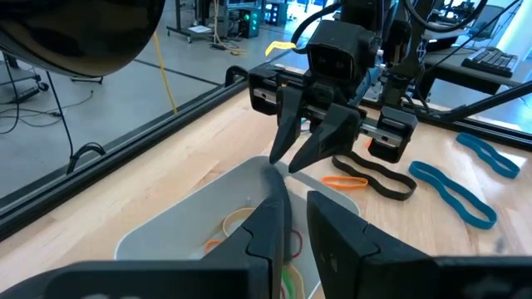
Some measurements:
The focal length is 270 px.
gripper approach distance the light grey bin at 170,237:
4 inches.
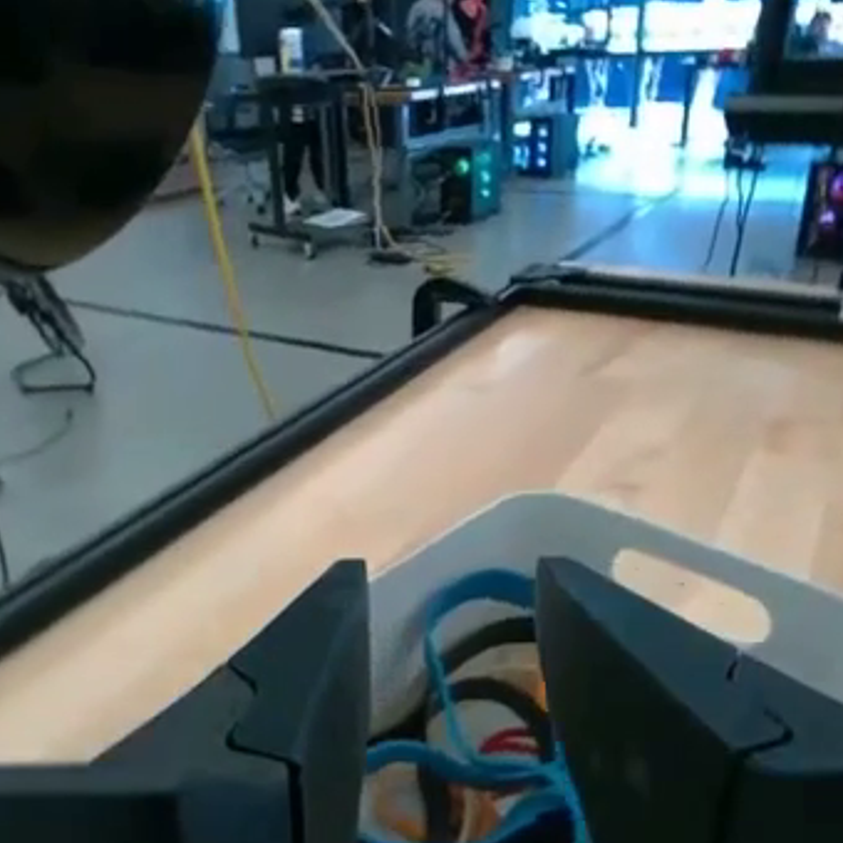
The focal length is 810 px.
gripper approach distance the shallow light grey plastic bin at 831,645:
4 inches.
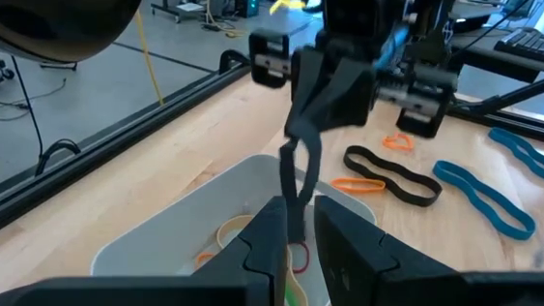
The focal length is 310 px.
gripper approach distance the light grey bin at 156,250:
4 inches.
